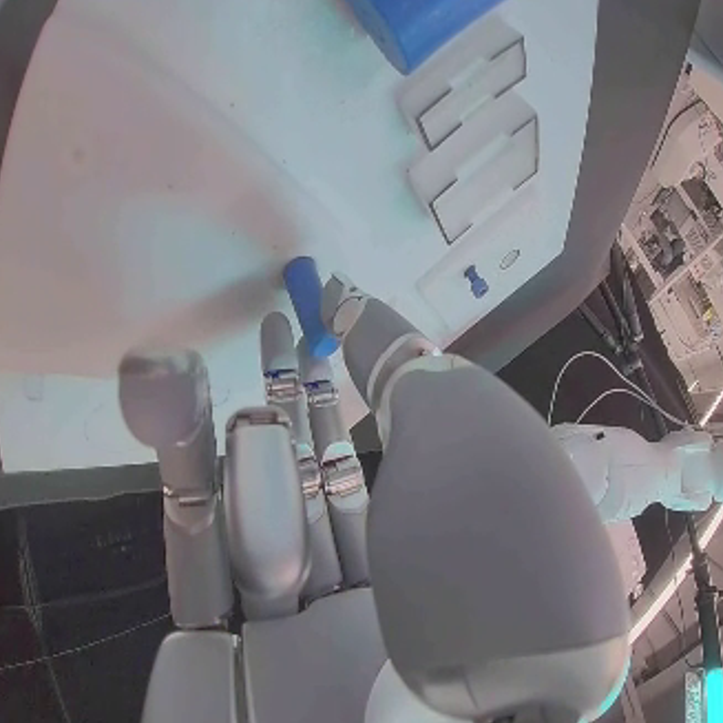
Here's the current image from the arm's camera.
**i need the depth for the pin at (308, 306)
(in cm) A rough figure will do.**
~13 centimeters.

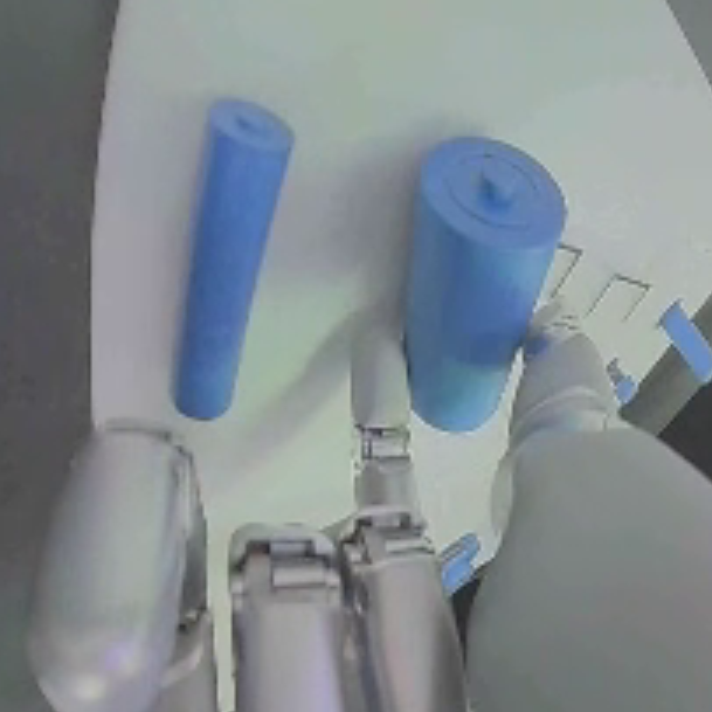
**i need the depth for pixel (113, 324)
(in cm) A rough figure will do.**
~9 centimeters.

